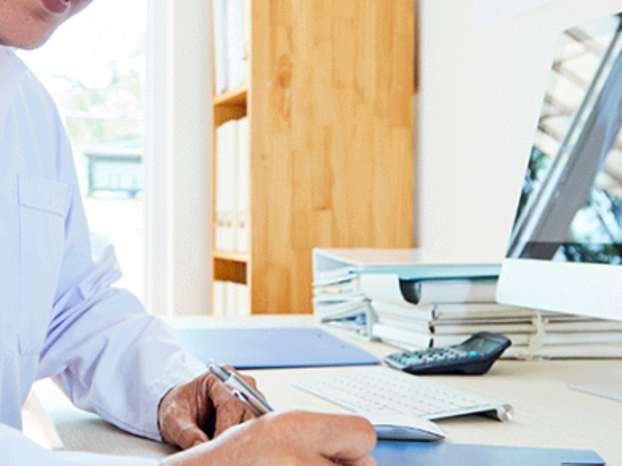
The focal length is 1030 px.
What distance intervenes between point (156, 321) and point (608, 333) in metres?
0.70

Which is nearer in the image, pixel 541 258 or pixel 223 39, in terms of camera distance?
pixel 541 258

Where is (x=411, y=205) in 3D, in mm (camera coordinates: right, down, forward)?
(253, -74, 2685)

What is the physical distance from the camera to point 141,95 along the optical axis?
10.8ft

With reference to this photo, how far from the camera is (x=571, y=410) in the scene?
1.16m

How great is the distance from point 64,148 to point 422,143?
151 centimetres

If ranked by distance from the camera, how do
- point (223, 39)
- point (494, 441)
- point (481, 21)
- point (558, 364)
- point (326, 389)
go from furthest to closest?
point (223, 39) > point (481, 21) > point (558, 364) > point (326, 389) > point (494, 441)

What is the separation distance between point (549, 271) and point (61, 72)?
2305 millimetres

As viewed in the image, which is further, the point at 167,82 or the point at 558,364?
the point at 167,82

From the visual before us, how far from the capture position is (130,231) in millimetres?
3324

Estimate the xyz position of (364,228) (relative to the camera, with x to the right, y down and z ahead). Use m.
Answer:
(0.13, -0.02, 2.67)

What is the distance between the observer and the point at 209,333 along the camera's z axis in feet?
5.57

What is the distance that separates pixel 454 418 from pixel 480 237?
50.3 inches

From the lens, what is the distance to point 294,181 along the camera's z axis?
8.58 feet

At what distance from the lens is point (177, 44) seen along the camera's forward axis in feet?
10.1

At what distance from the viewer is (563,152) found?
139 centimetres

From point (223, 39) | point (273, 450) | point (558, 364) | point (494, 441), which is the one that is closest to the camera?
point (273, 450)

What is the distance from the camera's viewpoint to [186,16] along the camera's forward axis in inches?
121

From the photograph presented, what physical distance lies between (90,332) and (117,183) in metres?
2.18

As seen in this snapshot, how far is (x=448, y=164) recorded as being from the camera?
250cm

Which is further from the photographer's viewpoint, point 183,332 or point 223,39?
point 223,39

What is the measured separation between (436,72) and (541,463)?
1.75 meters

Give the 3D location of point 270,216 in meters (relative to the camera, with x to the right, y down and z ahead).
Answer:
(-0.11, -0.04, 2.61)
